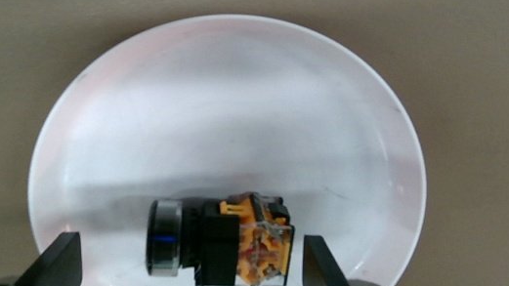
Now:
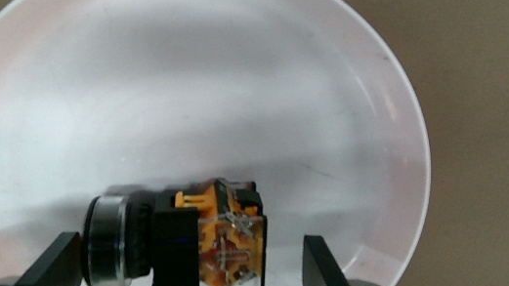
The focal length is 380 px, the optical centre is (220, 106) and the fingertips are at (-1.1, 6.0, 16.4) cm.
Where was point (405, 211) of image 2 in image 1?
[404, 230]
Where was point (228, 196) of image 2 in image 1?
[261, 208]
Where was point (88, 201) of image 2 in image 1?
[147, 202]
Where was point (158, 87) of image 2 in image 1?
[212, 116]
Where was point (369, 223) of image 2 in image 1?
[373, 238]
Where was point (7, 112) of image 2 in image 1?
[90, 127]
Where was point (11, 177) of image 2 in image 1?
[85, 176]
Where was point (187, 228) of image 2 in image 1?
[231, 231]
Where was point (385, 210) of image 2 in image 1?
[387, 228]
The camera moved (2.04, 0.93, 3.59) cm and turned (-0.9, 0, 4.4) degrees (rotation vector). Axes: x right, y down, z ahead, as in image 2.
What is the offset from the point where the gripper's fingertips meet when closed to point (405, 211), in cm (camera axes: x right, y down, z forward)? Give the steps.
Same point in image 1: (404, 230)
Lens distortion: small
Without the rotation = (404, 230) rotated by (0.9, 0, -4.4) degrees = (412, 209)
Shift in x = 412 − 405 = 7 px, too small to triangulate
Estimated depth ≈ 14.9 cm
Right of the camera = (x − centre x) × depth / focal length = (405 − 220) × 14.9 / 380 = 7.3 cm
Down from the camera = (y − centre y) × depth / focal length = (211 − 106) × 14.9 / 380 = 4.1 cm
Offset = (right, down, depth) − fingertips = (7.3, 4.1, 14.9) − (-1.1, 6.0, 16.4) = (8.4, -1.9, -1.5) cm
Would closing now pinch that exact spot? no
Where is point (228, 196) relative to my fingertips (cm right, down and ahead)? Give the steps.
Same point in image 1: (261, 208)
Lens distortion: small
Without the rotation = (261, 208) rotated by (0.9, 0, -4.4) degrees = (268, 198)
Shift in x = 268 − 228 = 40 px
Pixels from centre = 268 − 220 = 48 px
Depth = (focal length × move right − pixels from centre × move ahead) / shift = (380 × 2.04 − 48 × 3.59) / 40 = (775.2 − 172.32) / 40 = 602.88 / 40 = 15.1 cm
Right of the camera = (x − centre x) × depth / focal length = (228 − 220) × 15.1 / 380 = 0.3 cm
Down from the camera = (y − centre y) × depth / focal length = (196 − 106) × 15.1 / 380 = 3.6 cm
Offset = (right, down, depth) − fingertips = (0.3, 3.6, 15.1) − (-1.1, 6.0, 16.4) = (1.4, -2.4, -1.3) cm
Would closing now pinch that exact spot? no
